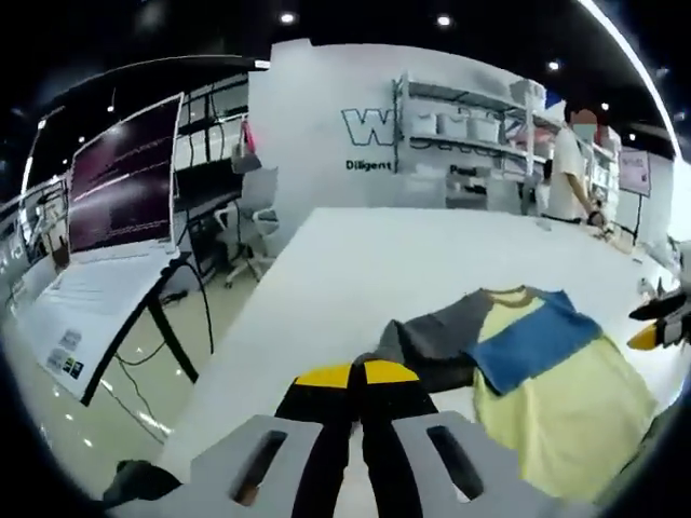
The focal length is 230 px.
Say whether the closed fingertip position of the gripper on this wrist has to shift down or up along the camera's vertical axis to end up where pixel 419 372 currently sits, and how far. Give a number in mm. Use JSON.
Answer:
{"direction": "down", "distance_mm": 84}

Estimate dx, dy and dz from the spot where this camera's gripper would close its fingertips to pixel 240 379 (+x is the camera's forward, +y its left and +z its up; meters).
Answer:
(0.104, 0.133, -0.097)

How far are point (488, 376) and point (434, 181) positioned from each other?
126.9cm

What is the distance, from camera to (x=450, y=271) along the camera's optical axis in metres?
0.478

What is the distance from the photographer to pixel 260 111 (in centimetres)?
215.6

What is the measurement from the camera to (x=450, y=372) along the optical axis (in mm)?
232

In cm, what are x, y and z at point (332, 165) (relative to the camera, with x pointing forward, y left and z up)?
(253.0, 22.1, 109.0)

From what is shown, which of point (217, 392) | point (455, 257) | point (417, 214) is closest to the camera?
point (217, 392)

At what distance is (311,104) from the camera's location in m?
2.216

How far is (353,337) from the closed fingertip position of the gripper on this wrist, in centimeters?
19.4

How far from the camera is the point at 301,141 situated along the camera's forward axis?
2.382 metres

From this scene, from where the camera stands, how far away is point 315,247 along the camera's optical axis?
623mm

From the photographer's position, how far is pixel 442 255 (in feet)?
1.841

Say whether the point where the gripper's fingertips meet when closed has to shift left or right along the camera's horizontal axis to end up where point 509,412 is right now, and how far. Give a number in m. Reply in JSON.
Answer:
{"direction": "right", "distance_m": 0.177}

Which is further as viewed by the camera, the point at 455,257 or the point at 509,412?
the point at 455,257

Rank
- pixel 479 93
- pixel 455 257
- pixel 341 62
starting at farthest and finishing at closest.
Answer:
pixel 341 62 → pixel 479 93 → pixel 455 257

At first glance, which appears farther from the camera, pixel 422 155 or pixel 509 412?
pixel 422 155

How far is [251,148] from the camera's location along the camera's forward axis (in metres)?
2.098

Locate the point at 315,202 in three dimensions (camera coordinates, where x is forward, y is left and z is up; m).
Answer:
(2.673, 0.420, 0.675)

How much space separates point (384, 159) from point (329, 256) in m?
2.340

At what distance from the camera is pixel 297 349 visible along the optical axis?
0.284 meters

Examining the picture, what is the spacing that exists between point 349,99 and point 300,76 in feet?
2.244

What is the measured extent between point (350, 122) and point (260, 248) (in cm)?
174.9

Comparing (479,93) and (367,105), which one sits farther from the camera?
(367,105)

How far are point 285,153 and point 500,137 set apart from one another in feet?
9.336

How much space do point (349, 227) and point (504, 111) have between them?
3.023 meters

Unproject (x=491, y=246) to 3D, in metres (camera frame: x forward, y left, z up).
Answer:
(0.620, -0.441, 0.038)
